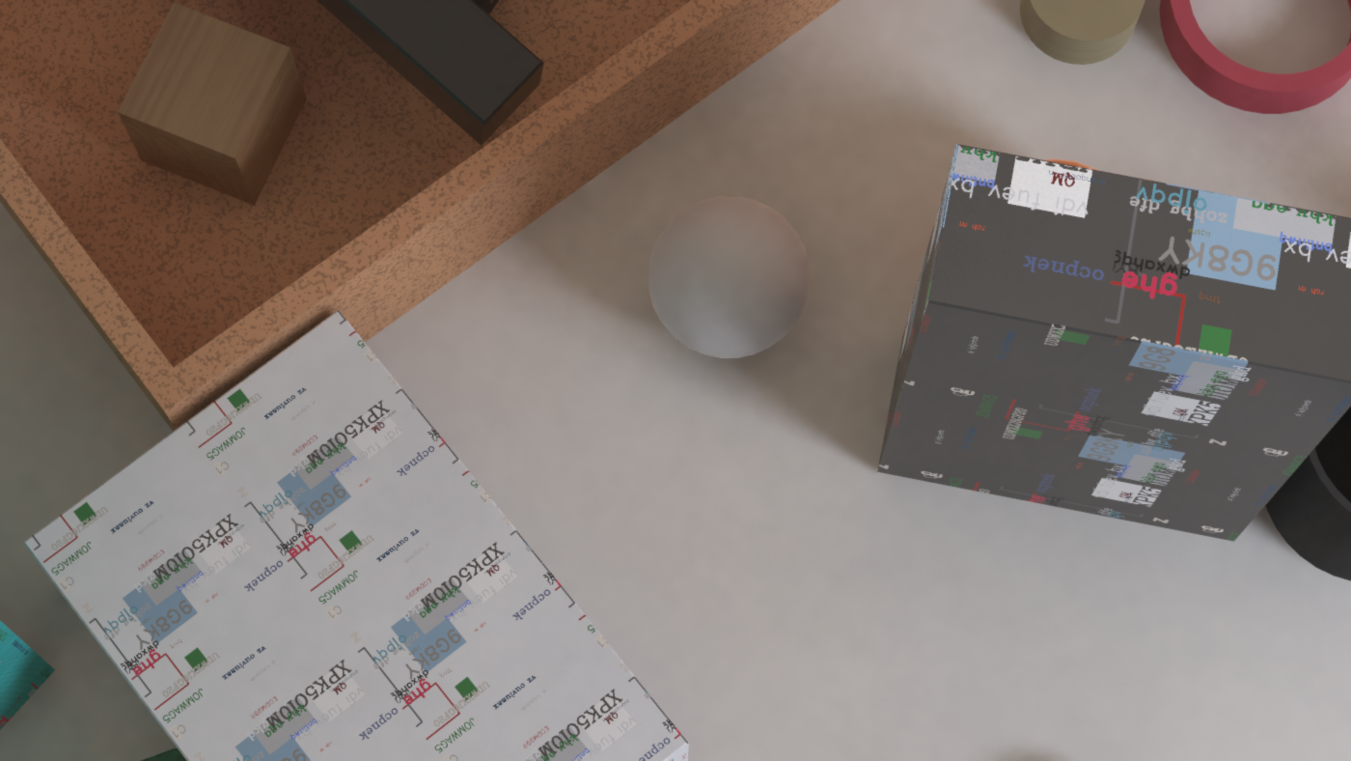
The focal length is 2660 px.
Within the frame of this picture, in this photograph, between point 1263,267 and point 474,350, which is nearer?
point 1263,267

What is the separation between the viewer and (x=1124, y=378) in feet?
3.06

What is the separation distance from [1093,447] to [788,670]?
0.527ft

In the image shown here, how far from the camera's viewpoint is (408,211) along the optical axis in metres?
1.06

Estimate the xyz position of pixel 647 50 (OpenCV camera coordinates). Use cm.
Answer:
(-1.2, -13.4, 108.3)

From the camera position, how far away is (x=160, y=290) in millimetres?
1127

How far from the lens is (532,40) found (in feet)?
3.81

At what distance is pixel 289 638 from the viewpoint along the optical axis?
101.8 cm

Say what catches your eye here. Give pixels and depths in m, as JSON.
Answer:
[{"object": "block", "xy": [213, 103], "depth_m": 1.095}]

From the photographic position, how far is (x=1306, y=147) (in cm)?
115.3

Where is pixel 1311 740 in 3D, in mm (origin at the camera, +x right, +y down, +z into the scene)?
(257, 145, 1076)

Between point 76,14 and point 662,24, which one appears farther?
point 76,14

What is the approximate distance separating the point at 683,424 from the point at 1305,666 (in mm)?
273

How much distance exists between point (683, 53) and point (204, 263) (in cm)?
22.3

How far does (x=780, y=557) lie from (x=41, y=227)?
1.070 feet

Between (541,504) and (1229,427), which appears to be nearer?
(1229,427)

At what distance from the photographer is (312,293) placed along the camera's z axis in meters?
1.05

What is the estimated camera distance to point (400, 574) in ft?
3.37
